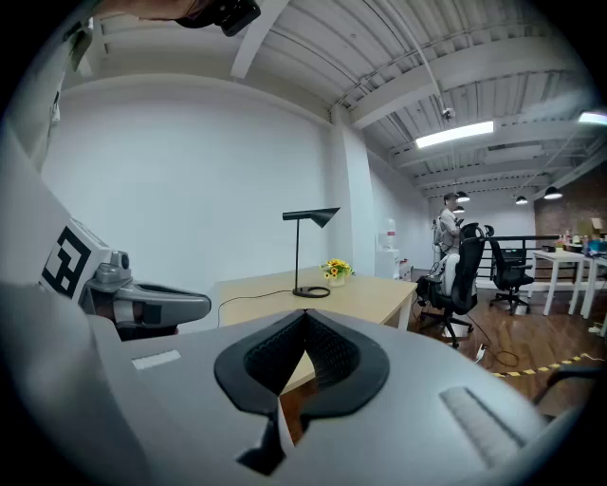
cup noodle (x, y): Cup noodle not visible
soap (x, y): Can't see any soap
